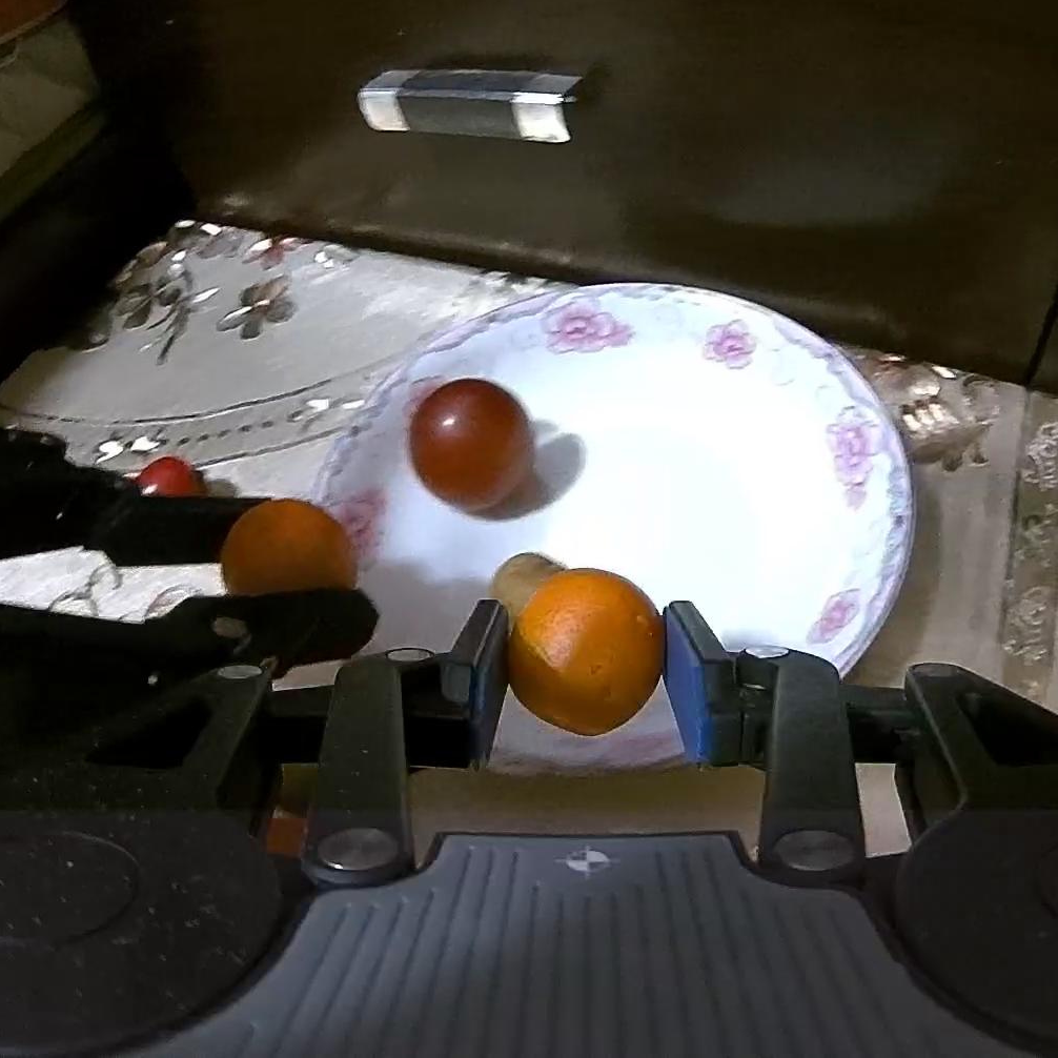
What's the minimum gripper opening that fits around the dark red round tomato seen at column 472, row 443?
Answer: 1.5 inches
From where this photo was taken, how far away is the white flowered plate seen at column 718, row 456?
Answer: 10.1 inches
